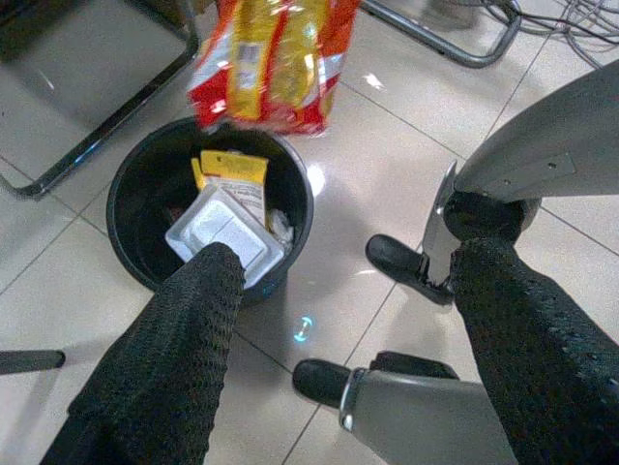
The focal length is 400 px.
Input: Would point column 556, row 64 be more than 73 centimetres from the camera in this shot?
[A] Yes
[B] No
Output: [A]
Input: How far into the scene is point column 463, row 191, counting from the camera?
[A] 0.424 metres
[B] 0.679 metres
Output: [A]
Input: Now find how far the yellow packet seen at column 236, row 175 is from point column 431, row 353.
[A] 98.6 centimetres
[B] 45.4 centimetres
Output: [B]
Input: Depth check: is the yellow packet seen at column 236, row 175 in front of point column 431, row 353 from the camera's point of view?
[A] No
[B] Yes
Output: [B]
